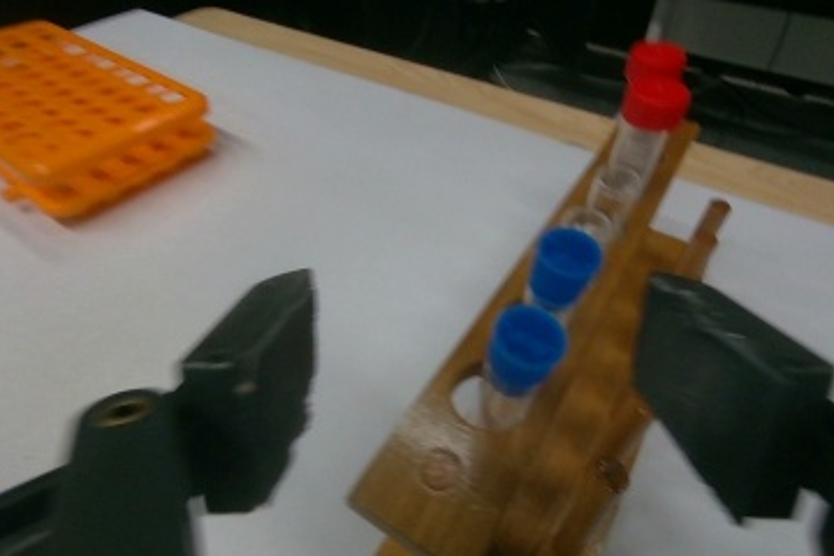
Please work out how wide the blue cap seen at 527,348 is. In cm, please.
around 1.4 cm
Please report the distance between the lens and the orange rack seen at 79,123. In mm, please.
around 325 mm
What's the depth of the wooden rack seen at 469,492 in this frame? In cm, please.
around 12.4 cm
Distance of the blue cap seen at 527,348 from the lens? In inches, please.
around 4.4 in
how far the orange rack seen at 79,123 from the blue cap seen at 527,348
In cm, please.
around 34.7 cm
